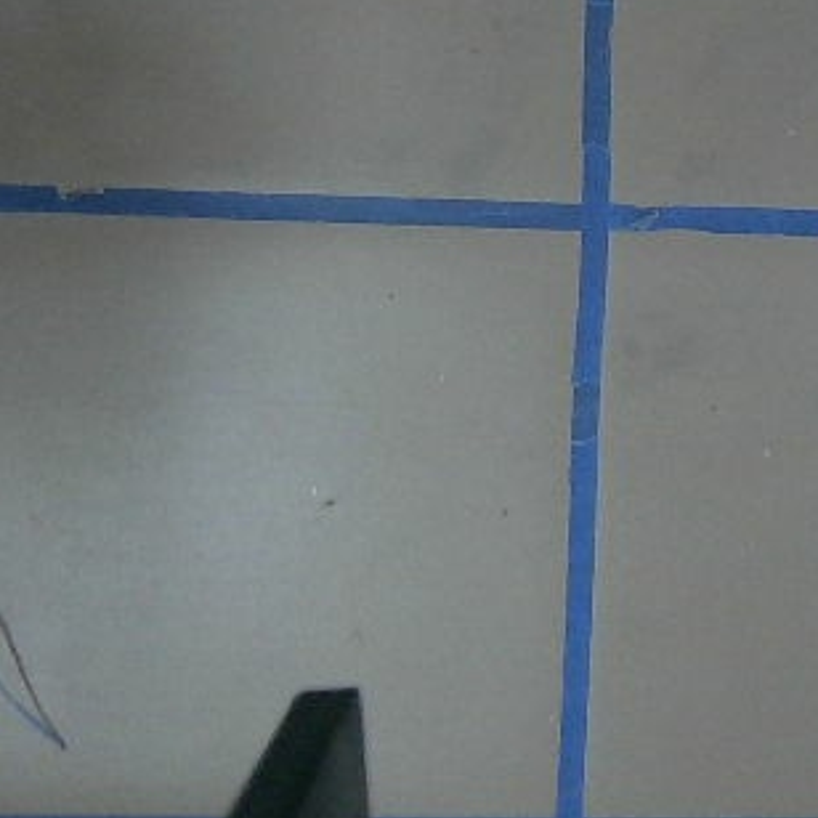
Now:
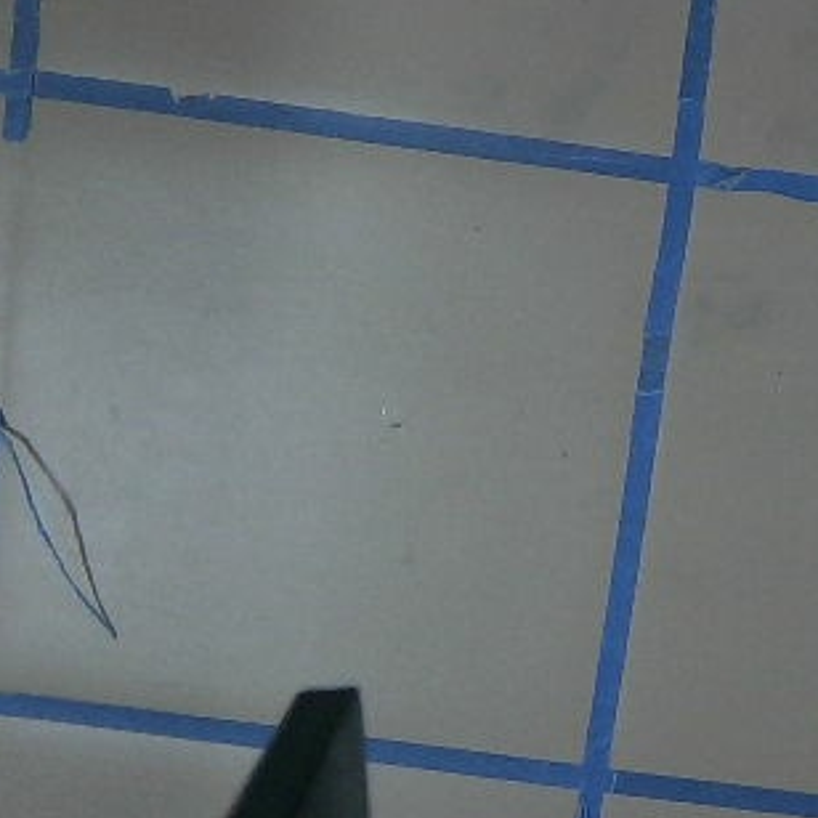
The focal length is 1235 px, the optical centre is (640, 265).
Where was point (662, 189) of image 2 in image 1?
[576, 237]
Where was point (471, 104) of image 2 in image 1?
[370, 170]
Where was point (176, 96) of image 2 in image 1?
[63, 194]
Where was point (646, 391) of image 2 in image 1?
[581, 441]
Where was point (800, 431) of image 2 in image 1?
[740, 464]
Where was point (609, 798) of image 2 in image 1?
out of view
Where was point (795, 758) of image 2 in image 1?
[768, 786]
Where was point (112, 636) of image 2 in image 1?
[62, 747]
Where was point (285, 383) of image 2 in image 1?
[210, 473]
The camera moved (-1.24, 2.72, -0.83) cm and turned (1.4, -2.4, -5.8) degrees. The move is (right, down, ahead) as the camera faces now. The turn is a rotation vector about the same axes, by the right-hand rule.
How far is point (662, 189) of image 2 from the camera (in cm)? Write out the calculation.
Same point in image 1: (576, 237)
Lens distortion: small
With the camera's turn undone = (576, 237) rotated by (-1.4, 2.4, 5.8) degrees = (629, 263)
Disparity in y = 263 - 189 = 74 px
Pixels from centre = 263 - 265 = -2 px
Depth = (focal length * move down - pixels from centre * move ahead) / disparity = (1235 * 2.72 - (-2) * (-0.83)) / 74 = (3359.2 - 1.66) / 74 = 3357.54 / 74 = 45.4 cm
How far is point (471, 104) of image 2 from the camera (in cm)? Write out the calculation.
Same point in image 1: (370, 170)
Lens distortion: small
With the camera's turn undone = (370, 170) rotated by (-1.4, 2.4, 5.8) degrees = (433, 177)
Disparity in y = 177 - 104 = 73 px
Pixels from centre = 177 - 265 = -88 px
Depth = (focal length * move down - pixels from centre * move ahead) / disparity = (1235 * 2.72 - (-88) * (-0.83)) / 73 = (3359.2 - 73.04) / 73 = 3286.16 / 73 = 45.0 cm
